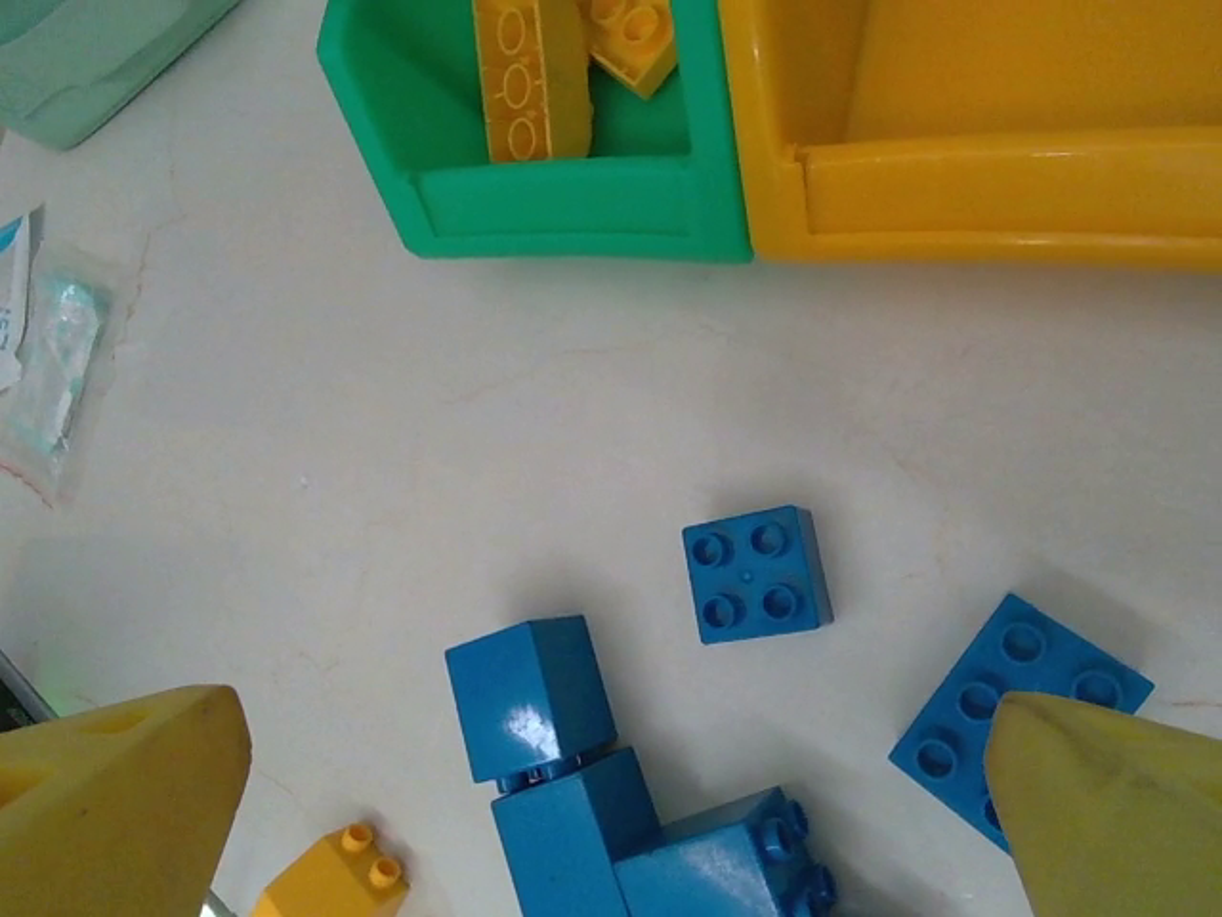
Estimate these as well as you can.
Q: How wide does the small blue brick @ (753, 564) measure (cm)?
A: around 3.4cm
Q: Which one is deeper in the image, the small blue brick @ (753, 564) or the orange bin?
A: the small blue brick
